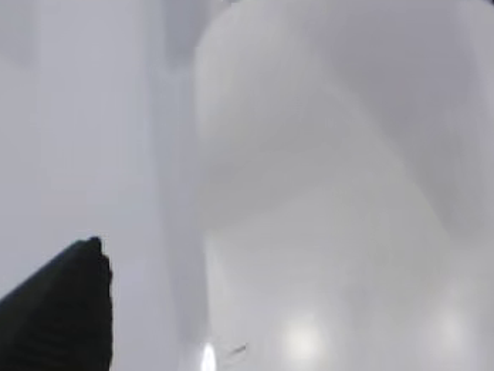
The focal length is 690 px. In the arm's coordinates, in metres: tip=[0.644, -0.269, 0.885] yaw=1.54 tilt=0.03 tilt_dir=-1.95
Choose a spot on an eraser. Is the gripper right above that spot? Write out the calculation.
Eraser: pixel (357, 246)
Where the gripper would land: (312, 183)
Error right in the image ~ 0.009 m
Error up in the image ~ -0.016 m
Image right, in the arm's axes = (cos(yaw), sin(yaw)) = (cos(1.54), sin(1.54)) = (0.031, 1.000)
Image up, in the arm's axes = (-sin(yaw), cos(yaw)) = (-1.000, 0.031)
Move = error right * image right + error up * image up = 0.009 * (0.031, 1.000) + (-0.016) * (-1.000, 0.031) = (0.016, 0.009) m
New position = tip + move = (0.644, -0.269) + (0.016, 0.009) = (0.660, -0.260) m
Distance to move = sqrt(0.016**2 + 0.009**2) = 0.018 m
Lined up (within 0.02 m)? 0.018 < 0.02, so yes
